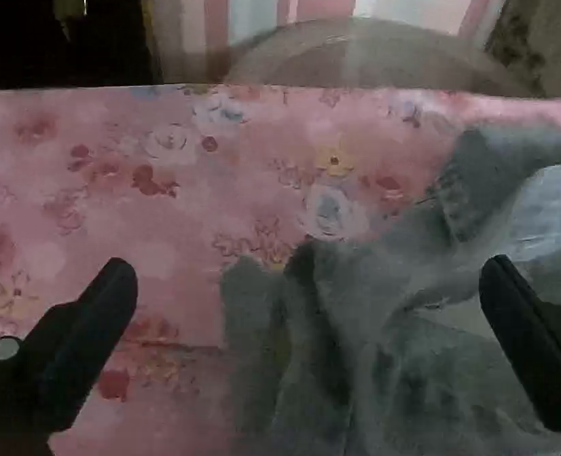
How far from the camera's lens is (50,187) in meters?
0.23

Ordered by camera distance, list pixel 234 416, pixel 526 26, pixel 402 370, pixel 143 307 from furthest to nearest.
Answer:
pixel 526 26
pixel 143 307
pixel 234 416
pixel 402 370

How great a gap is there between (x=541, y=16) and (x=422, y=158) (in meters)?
0.61

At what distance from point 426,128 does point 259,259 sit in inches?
6.22

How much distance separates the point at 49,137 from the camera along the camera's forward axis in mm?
255

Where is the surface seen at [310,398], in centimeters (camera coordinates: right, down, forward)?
(1.0, 6.7, 15.3)

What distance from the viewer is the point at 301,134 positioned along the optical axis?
0.895 feet

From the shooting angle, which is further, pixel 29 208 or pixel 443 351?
pixel 29 208

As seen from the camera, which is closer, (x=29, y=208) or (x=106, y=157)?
(x=29, y=208)

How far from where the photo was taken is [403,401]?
0.15 metres

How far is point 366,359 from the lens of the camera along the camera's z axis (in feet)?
0.51

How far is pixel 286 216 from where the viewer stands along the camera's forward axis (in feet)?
0.78

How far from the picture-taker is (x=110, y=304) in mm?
95

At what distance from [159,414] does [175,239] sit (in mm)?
96

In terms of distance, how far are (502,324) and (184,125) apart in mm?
234

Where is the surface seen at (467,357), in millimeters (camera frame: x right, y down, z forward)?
(77, 58, 159)

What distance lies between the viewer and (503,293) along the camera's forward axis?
0.09m
